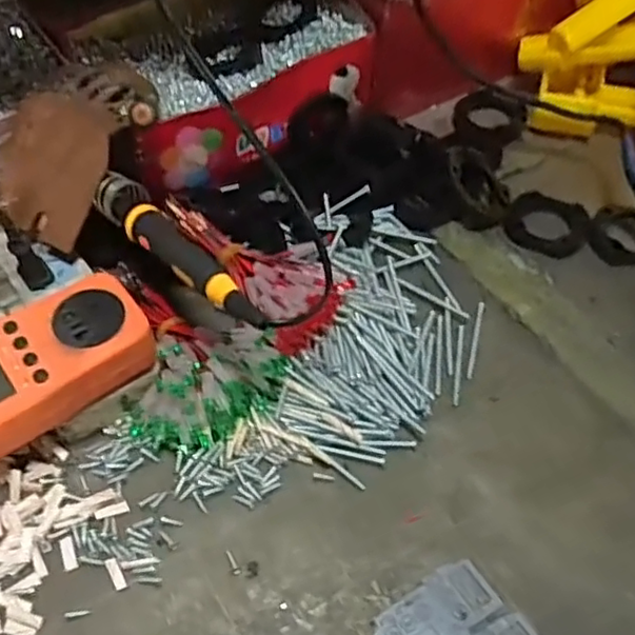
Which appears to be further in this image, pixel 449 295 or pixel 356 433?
pixel 449 295

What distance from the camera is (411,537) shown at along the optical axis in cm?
37.1

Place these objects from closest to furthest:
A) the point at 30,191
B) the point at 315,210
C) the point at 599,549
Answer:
the point at 599,549, the point at 30,191, the point at 315,210

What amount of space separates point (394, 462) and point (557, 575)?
0.107 meters

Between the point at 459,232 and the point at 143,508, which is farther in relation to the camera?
the point at 459,232

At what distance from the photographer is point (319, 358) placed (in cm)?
42.9

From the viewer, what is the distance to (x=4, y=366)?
13.82 inches

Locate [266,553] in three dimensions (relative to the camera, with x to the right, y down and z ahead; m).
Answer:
(-0.029, 0.134, 0.361)

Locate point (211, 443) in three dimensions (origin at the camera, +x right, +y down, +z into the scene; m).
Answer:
(-0.065, 0.078, 0.394)

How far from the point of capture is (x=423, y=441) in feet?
1.343

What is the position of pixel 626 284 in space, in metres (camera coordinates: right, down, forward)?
(0.211, -0.019, 0.495)

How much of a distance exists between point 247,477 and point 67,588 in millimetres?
121

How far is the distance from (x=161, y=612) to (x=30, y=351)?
0.163m

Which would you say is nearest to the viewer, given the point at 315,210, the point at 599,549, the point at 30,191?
the point at 599,549

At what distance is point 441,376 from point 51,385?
242 mm

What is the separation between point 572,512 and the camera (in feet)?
1.254

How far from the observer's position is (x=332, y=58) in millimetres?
515

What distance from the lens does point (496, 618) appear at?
1.132 feet

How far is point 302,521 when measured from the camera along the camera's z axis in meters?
0.374

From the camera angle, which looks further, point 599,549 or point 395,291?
point 395,291

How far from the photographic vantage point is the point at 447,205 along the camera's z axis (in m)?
0.521

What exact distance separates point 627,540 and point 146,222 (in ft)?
1.087

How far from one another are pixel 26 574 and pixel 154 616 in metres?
0.077
